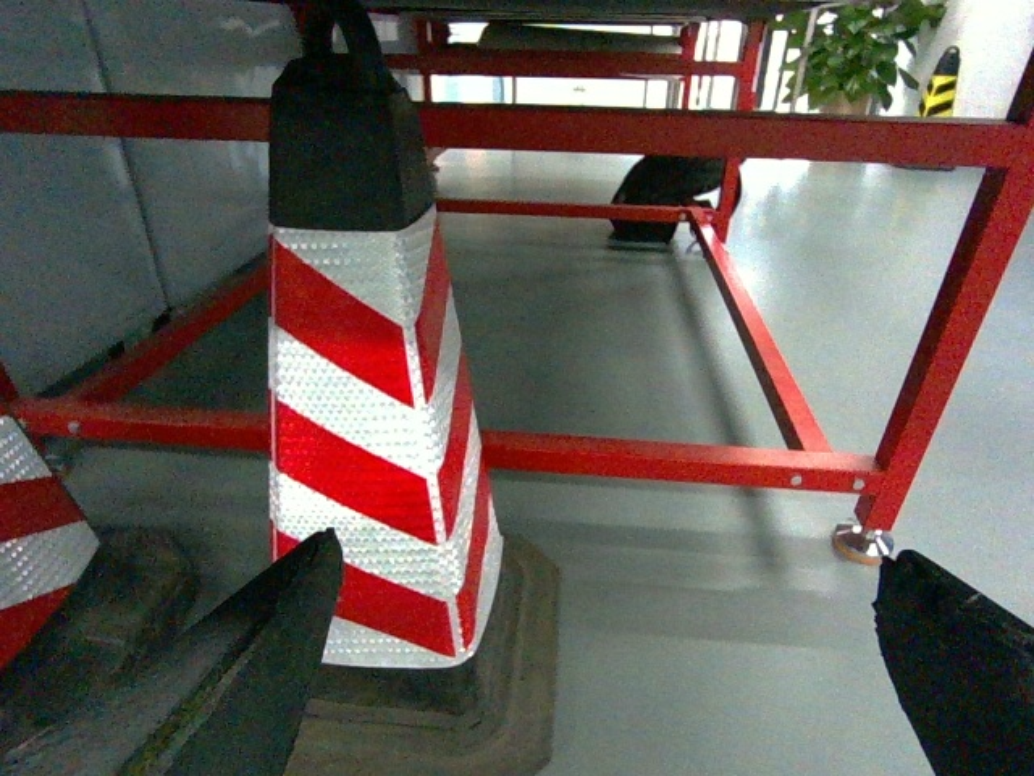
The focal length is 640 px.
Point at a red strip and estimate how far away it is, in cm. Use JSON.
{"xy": [314, 307], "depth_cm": 48.1}
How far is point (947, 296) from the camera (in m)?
0.732
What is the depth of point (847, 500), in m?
1.008
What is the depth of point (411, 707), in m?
0.635
